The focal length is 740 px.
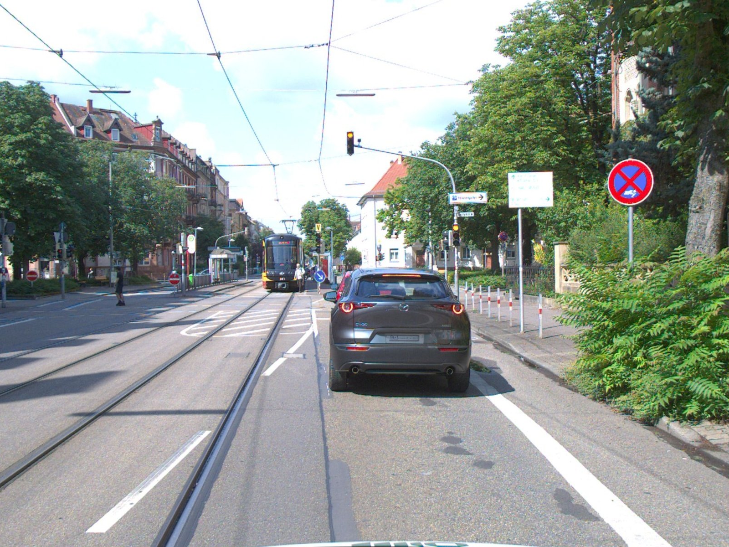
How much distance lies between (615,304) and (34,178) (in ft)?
149

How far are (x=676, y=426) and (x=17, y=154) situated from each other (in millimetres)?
47253

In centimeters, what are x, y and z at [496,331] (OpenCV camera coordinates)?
(315, 132, 1757)

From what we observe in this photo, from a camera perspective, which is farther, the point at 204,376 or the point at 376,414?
the point at 204,376

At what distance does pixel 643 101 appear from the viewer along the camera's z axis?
13.4 m

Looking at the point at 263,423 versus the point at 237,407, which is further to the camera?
the point at 237,407

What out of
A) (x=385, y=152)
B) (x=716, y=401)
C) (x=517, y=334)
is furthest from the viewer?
(x=385, y=152)

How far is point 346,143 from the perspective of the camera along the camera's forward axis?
92.7ft

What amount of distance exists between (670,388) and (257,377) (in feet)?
17.5

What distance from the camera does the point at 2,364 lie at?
1250 cm

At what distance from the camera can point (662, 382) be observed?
8014mm

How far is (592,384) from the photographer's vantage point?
957 cm

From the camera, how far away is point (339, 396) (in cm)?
887

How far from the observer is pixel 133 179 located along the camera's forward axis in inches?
2753

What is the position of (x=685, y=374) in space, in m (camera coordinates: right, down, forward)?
(3.24, 0.97, 7.39)

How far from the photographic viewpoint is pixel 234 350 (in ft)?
44.7

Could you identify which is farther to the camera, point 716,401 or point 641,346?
point 641,346

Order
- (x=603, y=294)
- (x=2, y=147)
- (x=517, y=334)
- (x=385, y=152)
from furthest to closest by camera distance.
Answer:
(x=2, y=147), (x=385, y=152), (x=517, y=334), (x=603, y=294)

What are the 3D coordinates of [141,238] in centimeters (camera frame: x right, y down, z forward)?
(-2003, -298, 6619)

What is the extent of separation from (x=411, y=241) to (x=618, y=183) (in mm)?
66810

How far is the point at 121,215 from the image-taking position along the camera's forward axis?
6512 centimetres

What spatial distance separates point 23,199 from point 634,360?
46597mm

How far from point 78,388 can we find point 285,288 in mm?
35295
